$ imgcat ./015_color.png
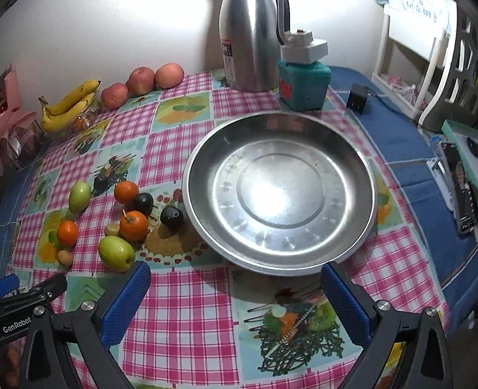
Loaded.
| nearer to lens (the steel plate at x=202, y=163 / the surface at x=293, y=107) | the steel plate at x=202, y=163 |
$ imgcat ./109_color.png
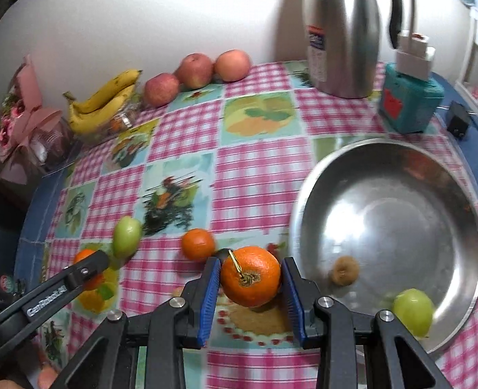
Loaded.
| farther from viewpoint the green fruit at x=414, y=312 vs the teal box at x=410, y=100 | the teal box |
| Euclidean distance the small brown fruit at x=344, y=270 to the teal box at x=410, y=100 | 23.1 cm |
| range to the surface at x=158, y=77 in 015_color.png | 41.0 cm |
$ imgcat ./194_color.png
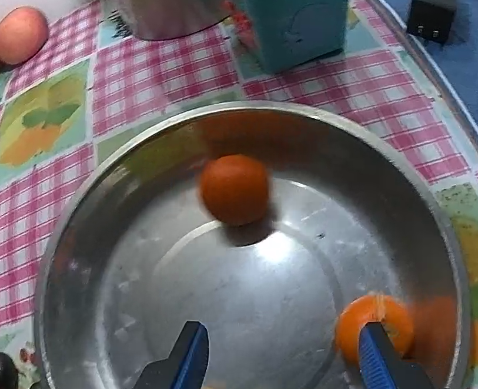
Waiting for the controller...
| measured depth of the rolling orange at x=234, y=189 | 18.8 cm |
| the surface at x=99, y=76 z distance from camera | 30.8 cm |
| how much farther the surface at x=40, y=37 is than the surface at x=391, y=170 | 18.2 cm |
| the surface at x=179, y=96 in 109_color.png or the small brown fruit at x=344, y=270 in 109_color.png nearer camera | the small brown fruit at x=344, y=270 in 109_color.png |
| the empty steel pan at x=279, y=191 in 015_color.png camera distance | 24.9 cm |
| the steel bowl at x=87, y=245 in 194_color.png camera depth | 21.0 cm |
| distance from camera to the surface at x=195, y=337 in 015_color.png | 15.2 cm |
